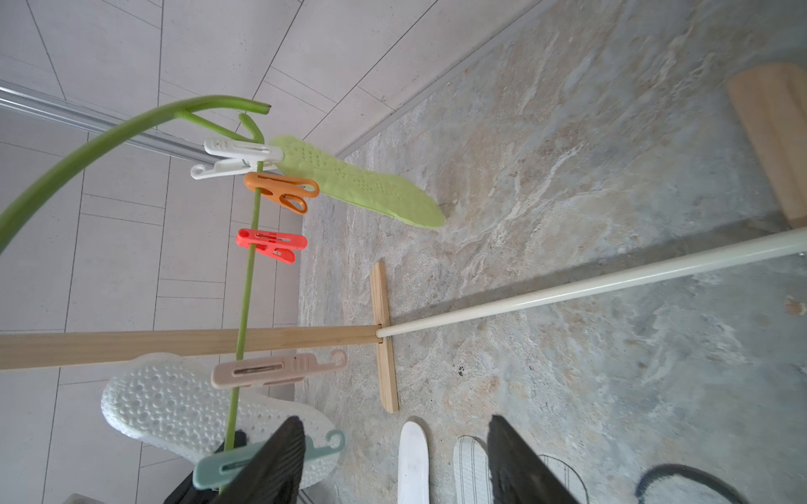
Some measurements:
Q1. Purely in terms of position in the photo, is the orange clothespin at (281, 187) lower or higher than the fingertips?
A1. higher

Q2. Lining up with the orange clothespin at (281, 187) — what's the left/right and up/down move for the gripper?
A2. left by 9.0 centimetres / up by 3.9 centimetres

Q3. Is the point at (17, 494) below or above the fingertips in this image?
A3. below

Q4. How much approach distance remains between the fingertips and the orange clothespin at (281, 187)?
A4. roughly 16.7 centimetres

